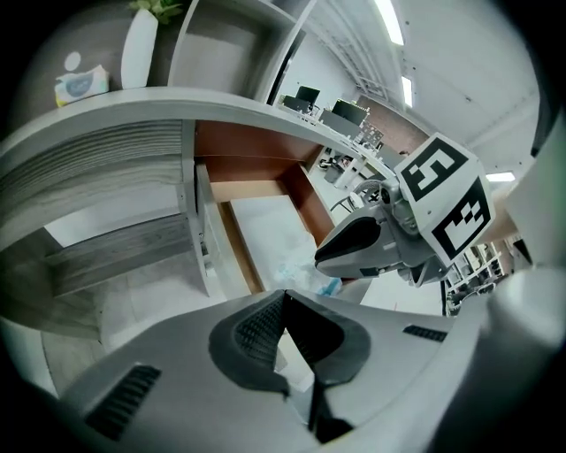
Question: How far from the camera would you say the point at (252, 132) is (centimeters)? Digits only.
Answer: 13.3

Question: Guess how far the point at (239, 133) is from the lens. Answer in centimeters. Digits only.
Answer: 12.5

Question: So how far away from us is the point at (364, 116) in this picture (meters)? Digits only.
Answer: 1.515

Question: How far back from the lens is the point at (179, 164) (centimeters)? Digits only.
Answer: 10.3

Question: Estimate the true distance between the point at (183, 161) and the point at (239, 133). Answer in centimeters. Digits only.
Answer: 6.6

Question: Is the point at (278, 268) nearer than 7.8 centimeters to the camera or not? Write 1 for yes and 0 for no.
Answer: 0

